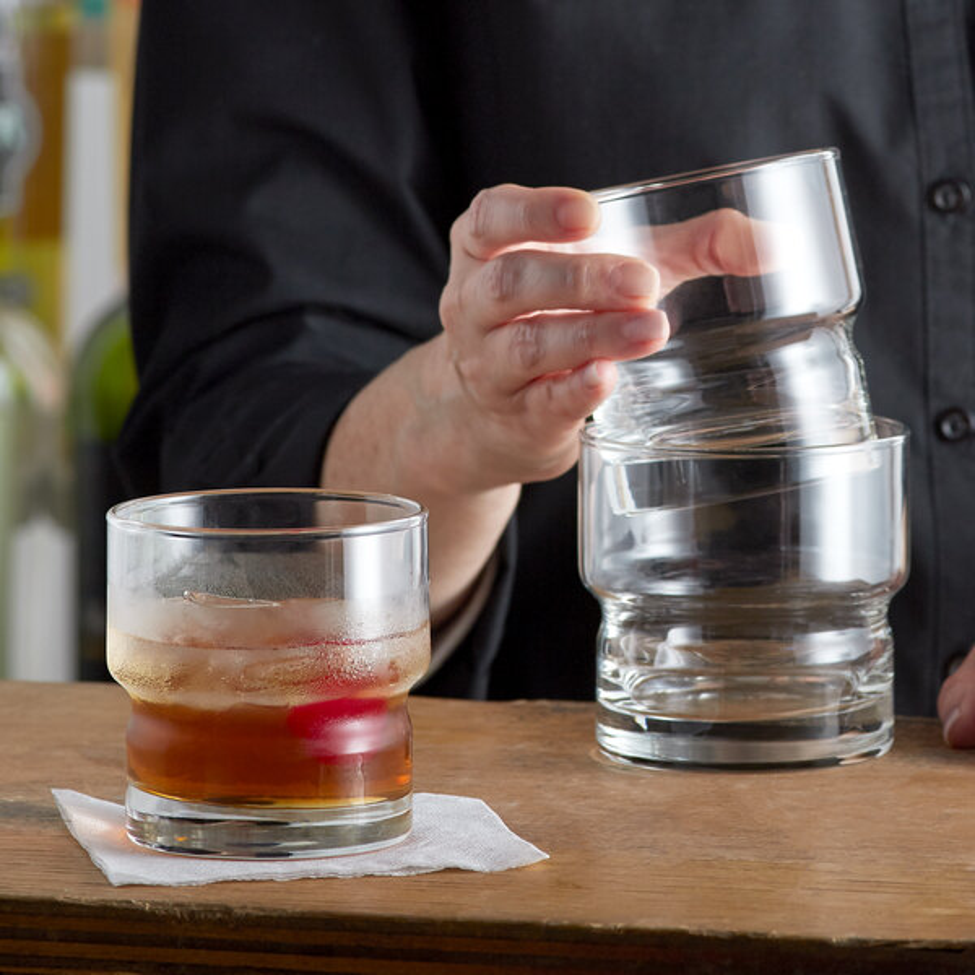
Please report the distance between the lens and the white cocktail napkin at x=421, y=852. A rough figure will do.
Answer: ~71 cm
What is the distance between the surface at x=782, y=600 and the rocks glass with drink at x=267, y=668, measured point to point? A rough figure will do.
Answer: ~19 cm
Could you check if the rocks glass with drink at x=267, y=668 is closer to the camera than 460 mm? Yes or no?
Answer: No
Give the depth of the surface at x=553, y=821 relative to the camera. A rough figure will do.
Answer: ~74 cm
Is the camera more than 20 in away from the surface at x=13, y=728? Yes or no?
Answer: Yes
